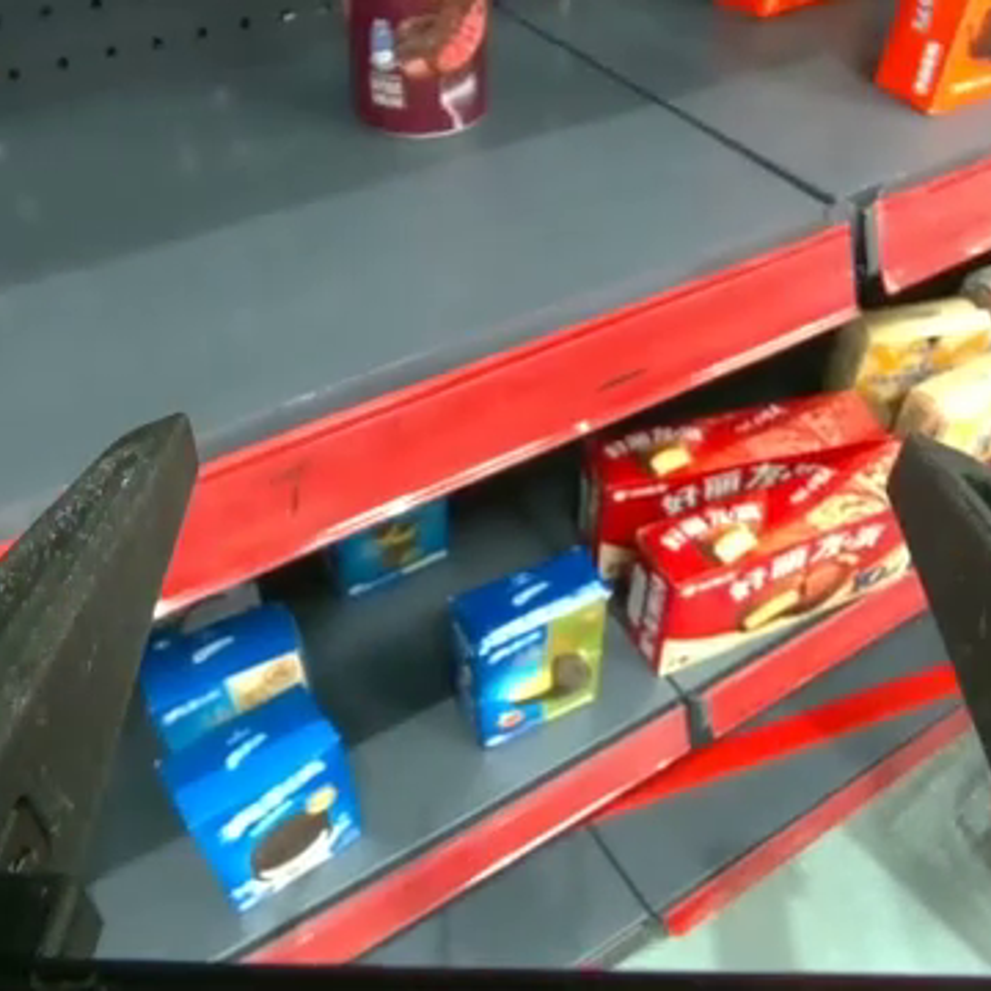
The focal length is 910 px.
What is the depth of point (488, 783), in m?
0.64
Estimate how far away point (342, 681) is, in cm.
68.7
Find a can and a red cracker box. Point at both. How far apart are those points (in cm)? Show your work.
Can: at (419, 72), depth ≈ 40.0 cm
Red cracker box: at (664, 469), depth ≈ 67.9 cm
Gap across the image ≈ 23.5 cm
Depth gap = 67.9 - 40.0 = 27.9 cm
Straight-line distance = √(gap across the image² + depth gap²) = √(23.5² + 27.9²) = 36.5 cm
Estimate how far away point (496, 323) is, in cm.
32.7
